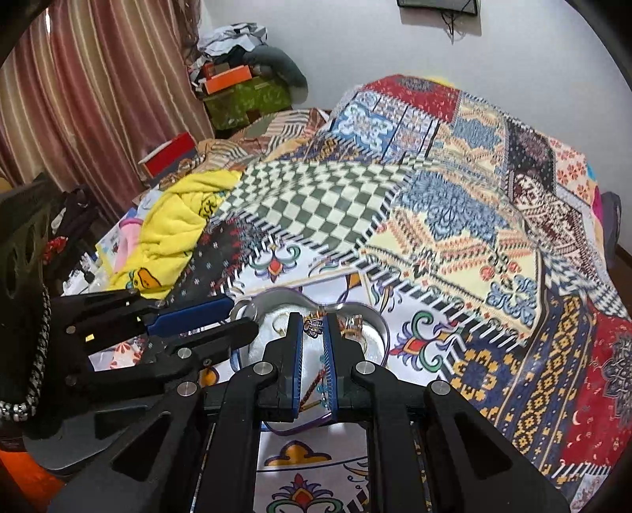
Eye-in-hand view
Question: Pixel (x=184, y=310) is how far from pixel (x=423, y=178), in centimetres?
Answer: About 26.2 centimetres

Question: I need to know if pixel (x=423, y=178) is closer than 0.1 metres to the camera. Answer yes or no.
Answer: No

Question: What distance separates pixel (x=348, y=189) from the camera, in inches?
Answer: About 9.5 inches

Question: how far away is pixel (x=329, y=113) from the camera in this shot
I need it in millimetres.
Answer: About 820 millimetres

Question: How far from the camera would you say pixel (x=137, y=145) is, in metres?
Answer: About 1.229 metres

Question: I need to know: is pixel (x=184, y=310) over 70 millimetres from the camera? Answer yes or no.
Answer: Yes

